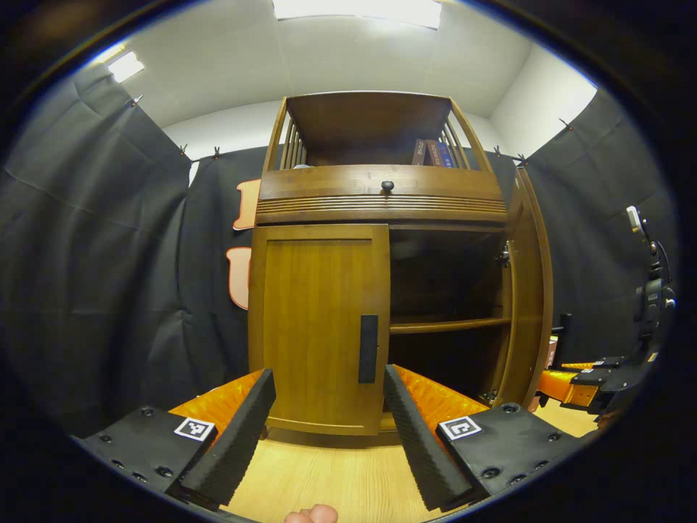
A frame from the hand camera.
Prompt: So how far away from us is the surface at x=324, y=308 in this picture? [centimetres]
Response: 43.6 centimetres.

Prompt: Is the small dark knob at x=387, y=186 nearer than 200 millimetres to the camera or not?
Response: No.

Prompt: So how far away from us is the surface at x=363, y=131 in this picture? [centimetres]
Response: 79.5 centimetres.

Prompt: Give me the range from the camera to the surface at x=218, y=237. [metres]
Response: 1.024 metres.

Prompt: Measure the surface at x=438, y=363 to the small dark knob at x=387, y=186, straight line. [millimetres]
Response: 699 millimetres.

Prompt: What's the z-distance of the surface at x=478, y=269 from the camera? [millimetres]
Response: 594 millimetres.

